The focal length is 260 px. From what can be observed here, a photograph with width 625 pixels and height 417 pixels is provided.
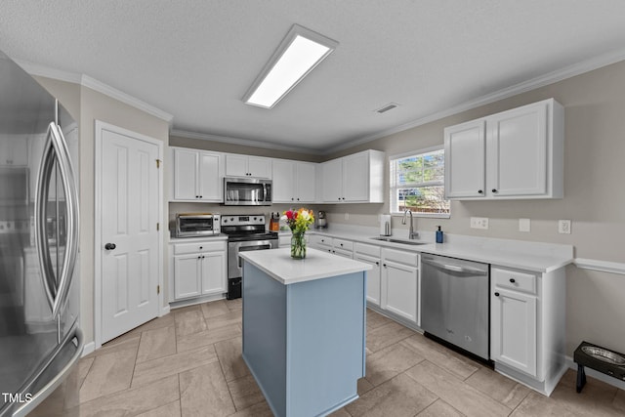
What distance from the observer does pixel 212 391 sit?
196cm

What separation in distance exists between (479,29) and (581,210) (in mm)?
1708

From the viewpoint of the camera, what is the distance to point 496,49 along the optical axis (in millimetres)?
1964

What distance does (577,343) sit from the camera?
2.22 m

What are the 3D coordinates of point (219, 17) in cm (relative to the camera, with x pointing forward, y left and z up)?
(165, 59, 121)

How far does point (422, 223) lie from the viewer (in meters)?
3.50

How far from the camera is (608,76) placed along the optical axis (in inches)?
81.8

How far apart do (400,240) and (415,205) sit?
1.77 feet

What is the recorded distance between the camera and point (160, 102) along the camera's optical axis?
2.97m

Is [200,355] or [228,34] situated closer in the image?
[228,34]

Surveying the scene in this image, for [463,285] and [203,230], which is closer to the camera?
[463,285]

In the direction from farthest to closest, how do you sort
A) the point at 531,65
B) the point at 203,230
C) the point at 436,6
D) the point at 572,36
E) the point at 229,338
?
1. the point at 203,230
2. the point at 229,338
3. the point at 531,65
4. the point at 572,36
5. the point at 436,6

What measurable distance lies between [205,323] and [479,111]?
394 cm

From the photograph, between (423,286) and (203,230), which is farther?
(203,230)

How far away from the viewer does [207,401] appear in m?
1.86

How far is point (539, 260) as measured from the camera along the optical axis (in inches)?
85.4

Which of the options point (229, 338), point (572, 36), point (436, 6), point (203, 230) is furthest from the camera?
point (203, 230)

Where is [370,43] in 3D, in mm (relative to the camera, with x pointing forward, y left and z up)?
(1906, -423, 1200)

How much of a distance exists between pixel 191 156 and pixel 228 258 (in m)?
1.61

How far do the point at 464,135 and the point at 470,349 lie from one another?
2047 mm

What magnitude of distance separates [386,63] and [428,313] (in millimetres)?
2410

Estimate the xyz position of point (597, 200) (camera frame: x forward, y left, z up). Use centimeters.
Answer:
(211, -229, 6)

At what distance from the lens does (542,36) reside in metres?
1.82
